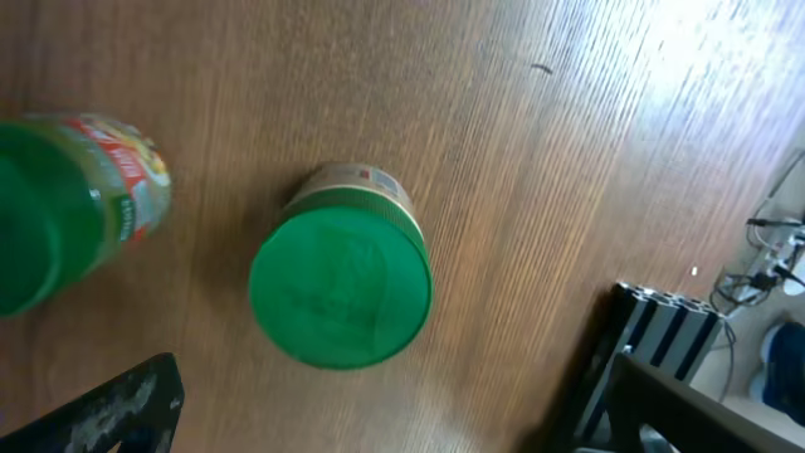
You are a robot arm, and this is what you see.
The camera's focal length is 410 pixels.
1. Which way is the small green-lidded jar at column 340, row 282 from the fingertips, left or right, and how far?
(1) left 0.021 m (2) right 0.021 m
1
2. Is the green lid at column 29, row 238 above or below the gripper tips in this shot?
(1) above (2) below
1
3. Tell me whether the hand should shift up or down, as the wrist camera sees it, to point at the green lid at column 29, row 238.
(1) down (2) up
2
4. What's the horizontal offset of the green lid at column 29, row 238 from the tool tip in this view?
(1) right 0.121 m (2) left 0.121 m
2
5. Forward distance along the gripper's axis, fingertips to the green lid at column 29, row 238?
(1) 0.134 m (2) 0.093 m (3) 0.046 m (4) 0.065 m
3
